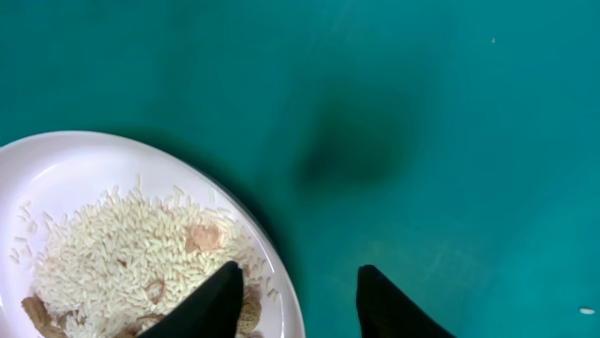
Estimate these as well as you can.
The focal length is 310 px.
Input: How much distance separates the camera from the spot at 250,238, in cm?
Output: About 14.5 centimeters
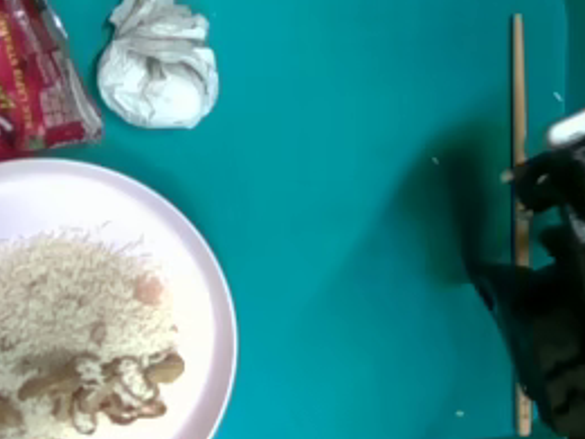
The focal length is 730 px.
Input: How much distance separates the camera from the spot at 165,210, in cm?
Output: About 34.5 centimeters
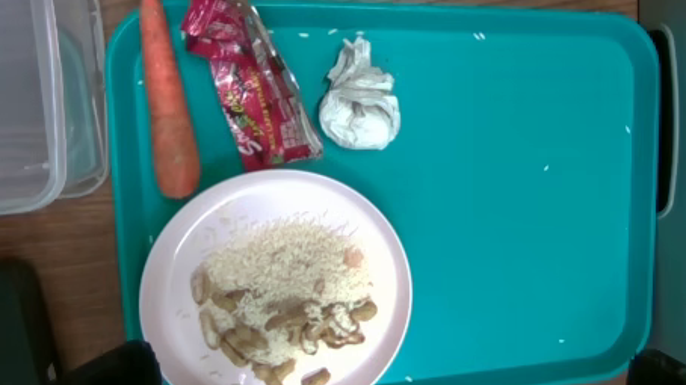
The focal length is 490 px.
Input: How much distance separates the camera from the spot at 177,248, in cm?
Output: About 34.5 centimeters
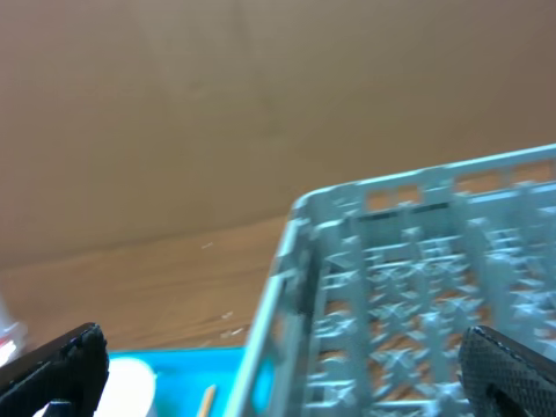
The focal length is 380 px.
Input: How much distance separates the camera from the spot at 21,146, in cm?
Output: About 70.4 centimeters
